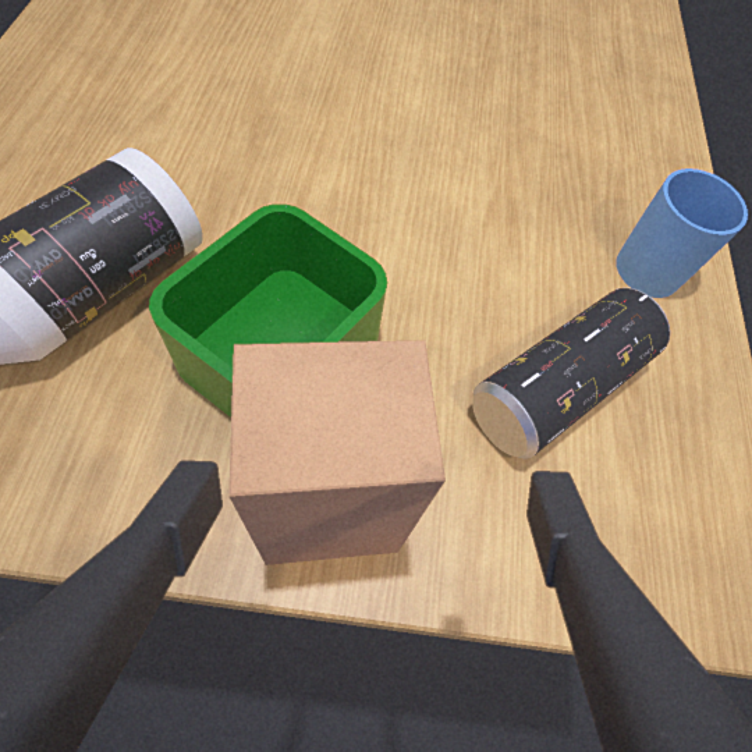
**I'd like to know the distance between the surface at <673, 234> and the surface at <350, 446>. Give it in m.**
0.29 m

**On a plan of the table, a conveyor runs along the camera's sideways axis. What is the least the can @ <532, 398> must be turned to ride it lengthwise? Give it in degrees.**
37 deg

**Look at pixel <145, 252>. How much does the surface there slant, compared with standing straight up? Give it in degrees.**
15 deg

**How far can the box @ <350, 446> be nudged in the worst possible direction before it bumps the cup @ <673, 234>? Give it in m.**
0.23 m

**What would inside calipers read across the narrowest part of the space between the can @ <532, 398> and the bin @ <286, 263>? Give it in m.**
0.07 m

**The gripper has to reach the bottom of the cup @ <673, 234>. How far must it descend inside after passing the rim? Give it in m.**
0.07 m

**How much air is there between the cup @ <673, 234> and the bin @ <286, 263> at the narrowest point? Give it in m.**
0.20 m

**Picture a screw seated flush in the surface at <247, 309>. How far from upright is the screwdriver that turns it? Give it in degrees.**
0 deg

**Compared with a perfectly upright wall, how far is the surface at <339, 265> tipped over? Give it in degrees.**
0 deg

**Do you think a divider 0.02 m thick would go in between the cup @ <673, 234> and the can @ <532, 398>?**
yes

